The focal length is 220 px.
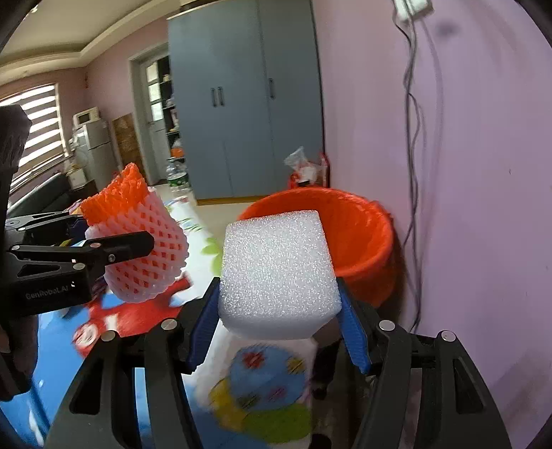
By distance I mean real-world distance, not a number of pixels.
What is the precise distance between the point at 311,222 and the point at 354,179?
624mm

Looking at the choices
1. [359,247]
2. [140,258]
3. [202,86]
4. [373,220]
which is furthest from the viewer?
[202,86]

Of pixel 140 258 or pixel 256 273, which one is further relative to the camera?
pixel 140 258

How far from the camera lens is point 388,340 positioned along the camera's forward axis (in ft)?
0.202

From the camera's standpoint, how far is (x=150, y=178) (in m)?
2.933

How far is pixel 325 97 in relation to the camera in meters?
1.251

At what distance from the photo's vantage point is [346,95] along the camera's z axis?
643 mm

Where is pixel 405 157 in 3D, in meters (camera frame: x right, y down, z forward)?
(0.200, -0.105, 0.287)

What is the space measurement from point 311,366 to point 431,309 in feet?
0.548

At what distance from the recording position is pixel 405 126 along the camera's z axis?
265 mm

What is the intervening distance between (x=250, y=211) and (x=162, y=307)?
22.4 centimetres

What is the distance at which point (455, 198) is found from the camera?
171 mm

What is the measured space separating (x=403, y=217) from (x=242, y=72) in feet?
5.345

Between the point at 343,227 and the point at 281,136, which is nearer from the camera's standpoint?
the point at 343,227

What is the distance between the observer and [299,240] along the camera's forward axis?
124 millimetres

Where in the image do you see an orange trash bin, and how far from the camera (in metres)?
(355, 239), 0.433 metres

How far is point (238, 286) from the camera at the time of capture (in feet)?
0.352

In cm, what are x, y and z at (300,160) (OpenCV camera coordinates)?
(17.7, -47.7, 157.1)

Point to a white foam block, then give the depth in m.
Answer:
(276,271), 0.111 m
